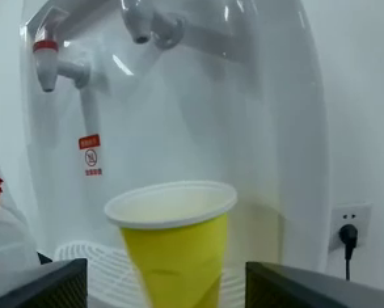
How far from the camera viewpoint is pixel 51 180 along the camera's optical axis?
0.654 ft

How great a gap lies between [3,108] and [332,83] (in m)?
1.33

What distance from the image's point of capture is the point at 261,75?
0.11m

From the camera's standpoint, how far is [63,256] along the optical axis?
0.593 feet

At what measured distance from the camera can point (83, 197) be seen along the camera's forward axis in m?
0.20

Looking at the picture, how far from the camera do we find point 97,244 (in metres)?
0.19

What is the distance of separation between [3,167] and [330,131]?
4.698ft

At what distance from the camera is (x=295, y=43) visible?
0.09 metres

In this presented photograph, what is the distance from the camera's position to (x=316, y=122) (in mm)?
87

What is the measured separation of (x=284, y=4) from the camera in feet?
0.28

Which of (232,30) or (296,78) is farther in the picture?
(232,30)

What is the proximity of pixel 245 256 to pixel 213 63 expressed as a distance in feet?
0.45

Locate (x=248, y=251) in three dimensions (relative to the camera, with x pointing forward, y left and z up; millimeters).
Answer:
(132, -41, -68)

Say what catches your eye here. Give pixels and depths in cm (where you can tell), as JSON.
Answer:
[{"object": "yellow paper cup", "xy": [176, 252]}, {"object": "red tap", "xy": [46, 53], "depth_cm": 13.7}, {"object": "clear tap", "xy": [135, 3]}, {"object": "plug", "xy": [348, 236]}]

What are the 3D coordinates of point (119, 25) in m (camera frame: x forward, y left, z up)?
(0.156, 0.063, 0.119)

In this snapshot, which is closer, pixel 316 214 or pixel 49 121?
pixel 316 214

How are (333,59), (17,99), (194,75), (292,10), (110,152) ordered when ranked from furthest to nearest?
(17,99) → (333,59) → (110,152) → (194,75) → (292,10)

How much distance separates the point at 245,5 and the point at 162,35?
2.62 inches
